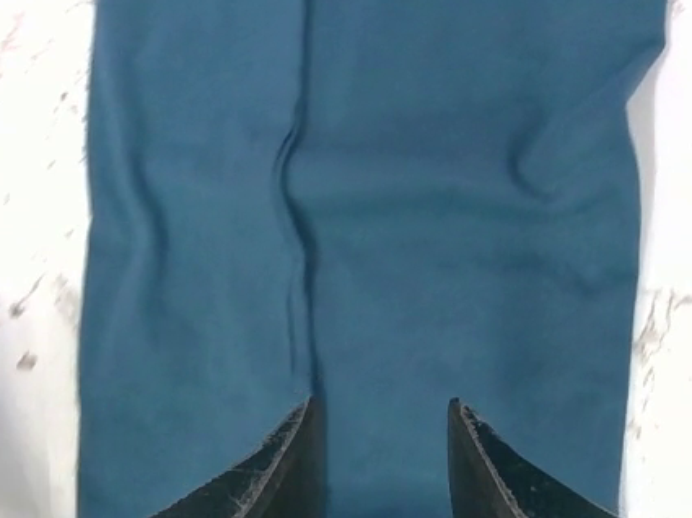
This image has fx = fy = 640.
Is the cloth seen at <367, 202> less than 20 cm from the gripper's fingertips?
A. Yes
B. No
A. Yes
